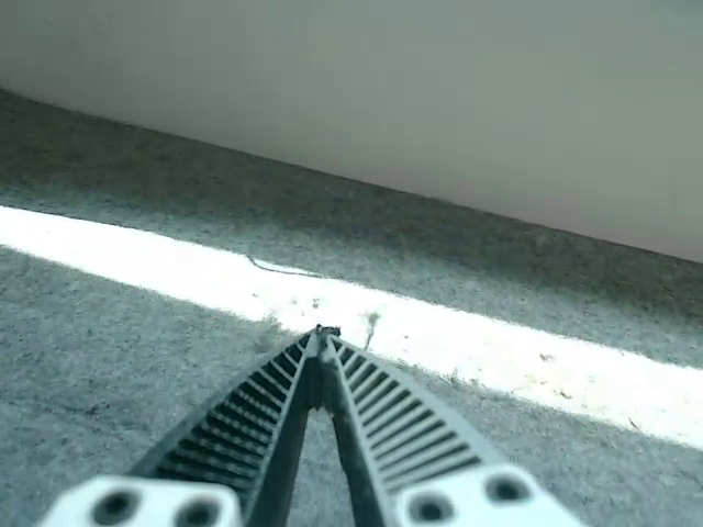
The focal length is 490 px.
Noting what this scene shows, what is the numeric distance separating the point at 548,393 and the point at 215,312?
8.45 inches

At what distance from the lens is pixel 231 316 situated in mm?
311

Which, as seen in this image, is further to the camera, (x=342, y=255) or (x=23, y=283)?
(x=342, y=255)

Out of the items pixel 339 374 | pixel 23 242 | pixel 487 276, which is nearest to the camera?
pixel 339 374

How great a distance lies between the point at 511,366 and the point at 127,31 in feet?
1.349

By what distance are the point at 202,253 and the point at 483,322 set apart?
20.6 centimetres

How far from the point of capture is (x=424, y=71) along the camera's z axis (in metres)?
0.405

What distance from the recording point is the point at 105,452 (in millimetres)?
233

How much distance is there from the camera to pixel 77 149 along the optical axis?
1.400ft

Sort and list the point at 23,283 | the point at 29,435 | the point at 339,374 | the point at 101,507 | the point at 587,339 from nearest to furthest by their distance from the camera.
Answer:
the point at 101,507 < the point at 339,374 < the point at 29,435 < the point at 23,283 < the point at 587,339

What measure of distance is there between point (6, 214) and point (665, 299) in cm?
51.1

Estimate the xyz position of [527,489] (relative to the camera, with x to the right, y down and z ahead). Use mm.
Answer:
(26, 34, 74)

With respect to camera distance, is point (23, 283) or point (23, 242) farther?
point (23, 242)

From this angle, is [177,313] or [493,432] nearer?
[493,432]

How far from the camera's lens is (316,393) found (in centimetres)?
12.5

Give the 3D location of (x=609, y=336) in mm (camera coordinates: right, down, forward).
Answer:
(188, 53, 362)

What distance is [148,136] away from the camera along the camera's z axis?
465mm

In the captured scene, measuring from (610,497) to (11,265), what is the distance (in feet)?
1.229

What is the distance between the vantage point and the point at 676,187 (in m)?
0.429

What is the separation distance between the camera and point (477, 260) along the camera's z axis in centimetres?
40.7

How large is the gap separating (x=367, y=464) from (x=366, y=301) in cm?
25.8

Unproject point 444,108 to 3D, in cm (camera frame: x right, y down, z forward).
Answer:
(7.9, -13.2, 42.1)

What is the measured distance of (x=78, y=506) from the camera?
70 millimetres
